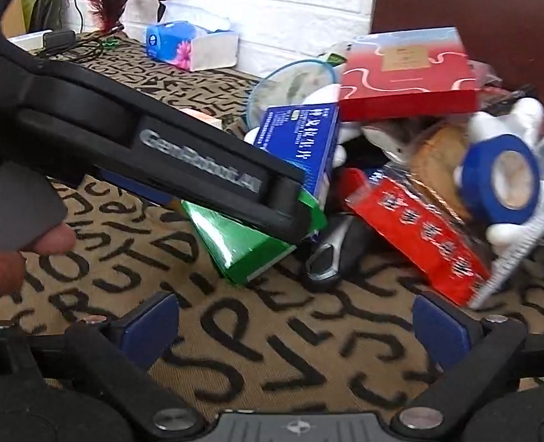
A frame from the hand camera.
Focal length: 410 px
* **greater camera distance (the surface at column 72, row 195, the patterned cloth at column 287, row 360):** The surface at column 72, row 195.
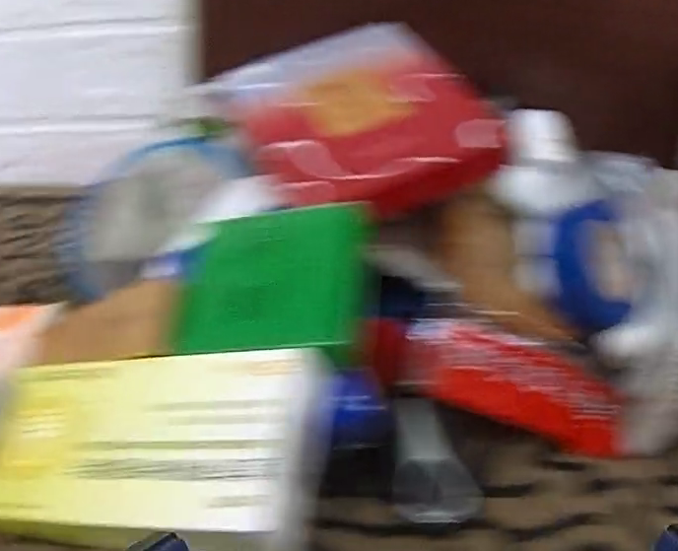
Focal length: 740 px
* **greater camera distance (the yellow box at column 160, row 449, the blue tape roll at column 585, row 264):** The blue tape roll.
